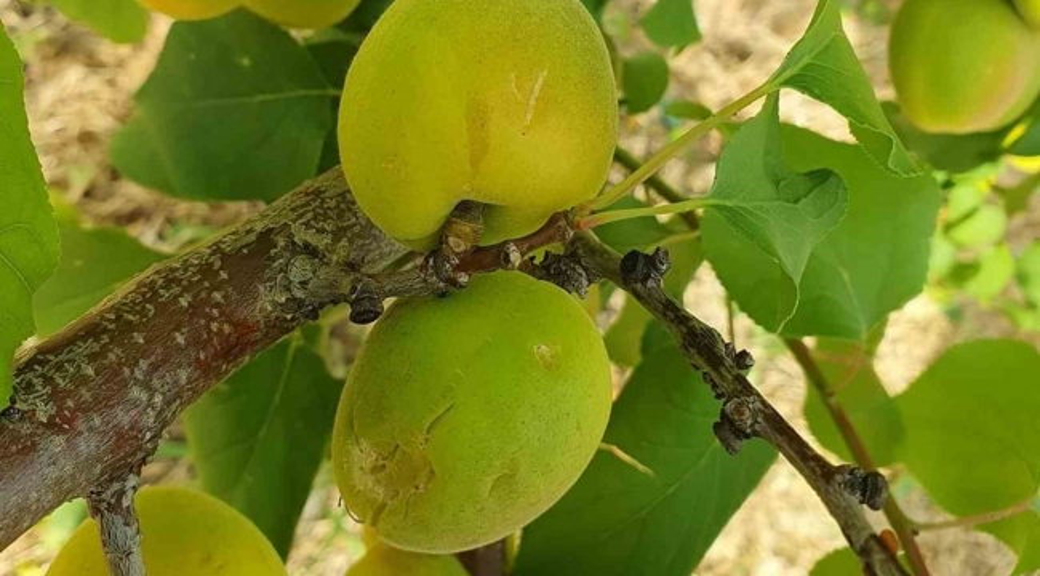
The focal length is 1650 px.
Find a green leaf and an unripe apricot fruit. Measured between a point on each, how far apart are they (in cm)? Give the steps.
Green leaf: pixel (842, 256), depth ~ 32.9 cm
Unripe apricot fruit: pixel (471, 413), depth ~ 24.0 cm
Offset in the image plane ~ 7.5 cm
Depth offset = 32.9 - 24.0 = 8.9 cm
Distance = sqrt(offset in the image plane**2 + depth offset**2) = sqrt(7.5**2 + 8.9**2) = 11.6 cm
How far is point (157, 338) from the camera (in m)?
0.245
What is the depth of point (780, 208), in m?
0.250
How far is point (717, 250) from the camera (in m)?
0.318
